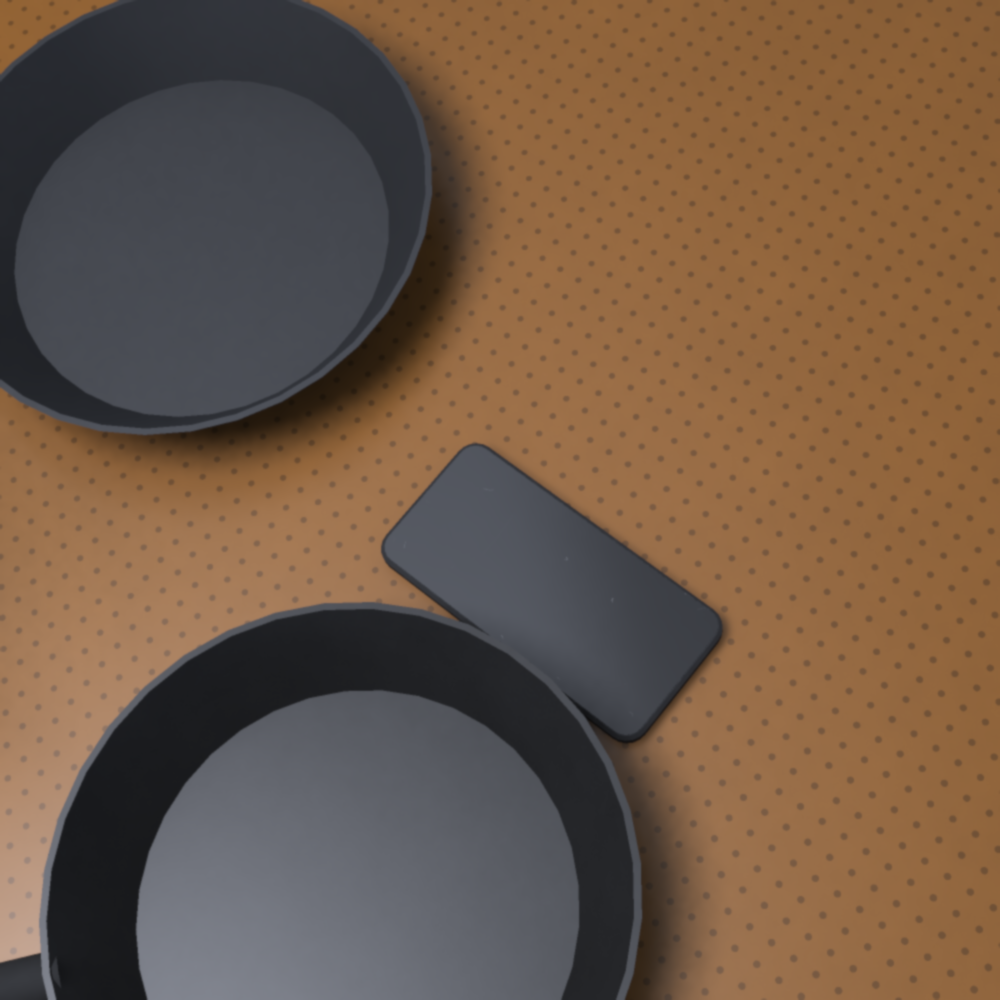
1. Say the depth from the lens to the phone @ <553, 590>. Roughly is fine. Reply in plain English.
76cm from the camera.
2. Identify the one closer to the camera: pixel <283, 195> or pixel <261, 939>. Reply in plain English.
Pretty sure it's pixel <261, 939>.
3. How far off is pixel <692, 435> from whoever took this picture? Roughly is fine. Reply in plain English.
Estimated at 79cm.
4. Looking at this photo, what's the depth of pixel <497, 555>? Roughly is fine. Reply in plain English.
77cm, roughly.
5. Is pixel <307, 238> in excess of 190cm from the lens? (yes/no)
no
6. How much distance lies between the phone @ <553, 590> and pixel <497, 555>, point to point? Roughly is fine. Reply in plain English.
About 3cm apart.
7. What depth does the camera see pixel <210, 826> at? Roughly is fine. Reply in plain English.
74cm.
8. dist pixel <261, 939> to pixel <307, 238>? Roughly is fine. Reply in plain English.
Straight line: 33cm.
